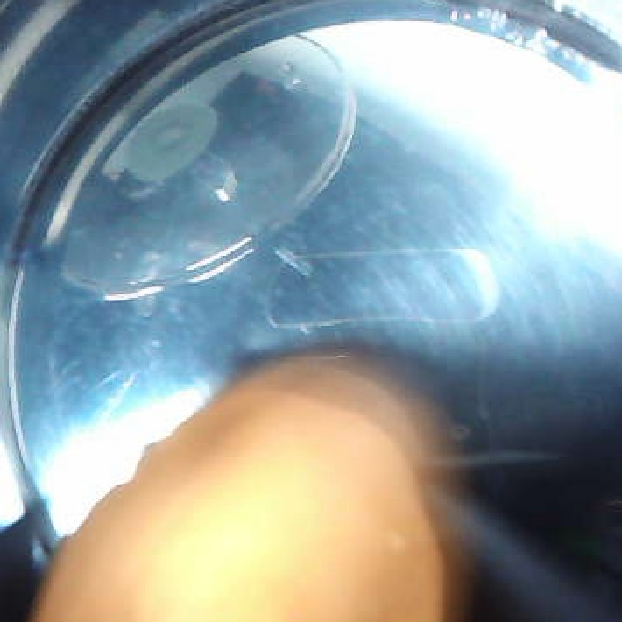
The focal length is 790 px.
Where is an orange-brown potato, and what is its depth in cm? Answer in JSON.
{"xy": [225, 610], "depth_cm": 8.1}
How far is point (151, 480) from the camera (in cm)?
9.4
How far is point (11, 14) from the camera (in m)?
0.136
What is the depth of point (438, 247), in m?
0.144
